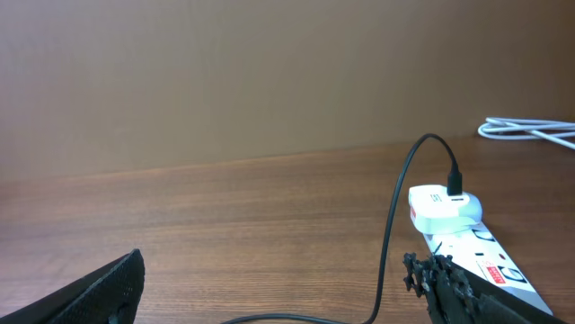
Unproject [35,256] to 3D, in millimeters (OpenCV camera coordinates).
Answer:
(-381, 146, 441)

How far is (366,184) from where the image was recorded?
1.583 feet

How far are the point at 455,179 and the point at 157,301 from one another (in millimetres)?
359

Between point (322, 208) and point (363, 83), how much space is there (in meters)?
0.27

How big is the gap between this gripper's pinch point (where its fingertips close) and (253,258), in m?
0.29

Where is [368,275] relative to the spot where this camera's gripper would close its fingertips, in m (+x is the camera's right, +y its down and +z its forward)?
(0.092, 0.090, 0.221)

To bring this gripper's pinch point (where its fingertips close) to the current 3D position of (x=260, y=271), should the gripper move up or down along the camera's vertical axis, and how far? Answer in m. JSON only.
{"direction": "down", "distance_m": 0.096}

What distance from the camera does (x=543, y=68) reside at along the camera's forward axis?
526 mm

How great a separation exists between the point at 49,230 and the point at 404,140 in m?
0.69

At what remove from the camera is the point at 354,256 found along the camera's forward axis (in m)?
0.35

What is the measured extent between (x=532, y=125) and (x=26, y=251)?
2.966 feet

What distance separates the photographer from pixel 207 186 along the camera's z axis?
56.0cm

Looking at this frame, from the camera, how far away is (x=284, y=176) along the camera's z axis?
0.55m

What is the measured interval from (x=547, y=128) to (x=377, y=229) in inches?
16.74

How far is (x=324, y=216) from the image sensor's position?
1.389 ft

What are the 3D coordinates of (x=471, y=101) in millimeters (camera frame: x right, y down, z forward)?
(362, -117, 562)

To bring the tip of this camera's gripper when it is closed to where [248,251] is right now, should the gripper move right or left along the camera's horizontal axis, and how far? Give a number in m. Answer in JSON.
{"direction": "left", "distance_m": 0.047}

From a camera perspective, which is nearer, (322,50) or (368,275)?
(368,275)

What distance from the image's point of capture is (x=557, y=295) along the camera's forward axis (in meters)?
0.27

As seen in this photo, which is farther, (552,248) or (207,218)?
(207,218)

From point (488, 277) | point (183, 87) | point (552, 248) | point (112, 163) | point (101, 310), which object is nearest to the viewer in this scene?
point (101, 310)

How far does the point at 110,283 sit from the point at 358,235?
0.34m

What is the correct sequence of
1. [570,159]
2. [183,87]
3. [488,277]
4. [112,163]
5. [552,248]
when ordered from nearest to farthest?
[488,277]
[552,248]
[570,159]
[183,87]
[112,163]

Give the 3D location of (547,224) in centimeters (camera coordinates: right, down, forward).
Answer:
(31.3, 7.5, 34.4)

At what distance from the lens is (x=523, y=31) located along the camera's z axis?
0.50 meters

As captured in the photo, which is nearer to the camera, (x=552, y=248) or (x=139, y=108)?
(x=552, y=248)

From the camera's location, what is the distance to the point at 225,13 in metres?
0.53
